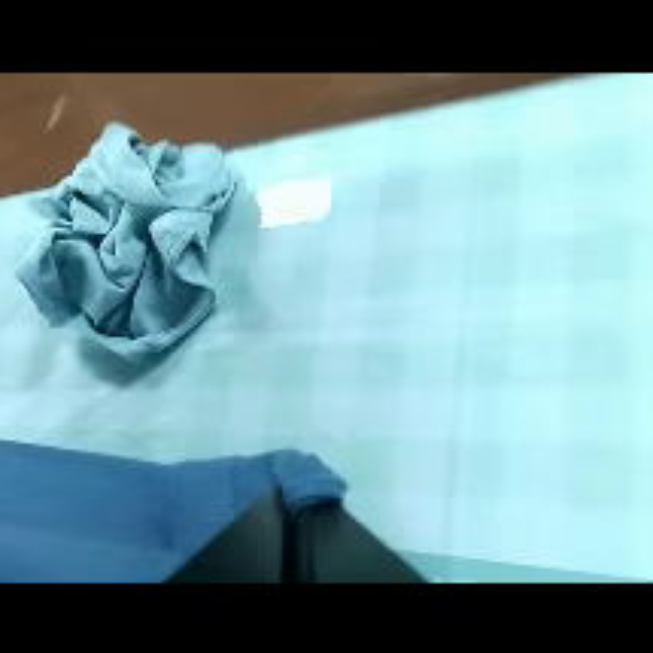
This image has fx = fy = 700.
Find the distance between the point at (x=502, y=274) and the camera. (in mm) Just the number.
534
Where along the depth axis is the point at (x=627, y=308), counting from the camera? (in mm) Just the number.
485
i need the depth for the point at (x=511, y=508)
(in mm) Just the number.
461
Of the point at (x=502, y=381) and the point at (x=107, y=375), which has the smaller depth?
point at (x=502, y=381)
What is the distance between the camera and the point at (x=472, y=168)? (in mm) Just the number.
584
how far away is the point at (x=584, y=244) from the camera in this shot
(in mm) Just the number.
518
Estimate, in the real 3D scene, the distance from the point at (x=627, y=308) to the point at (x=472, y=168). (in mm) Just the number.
175
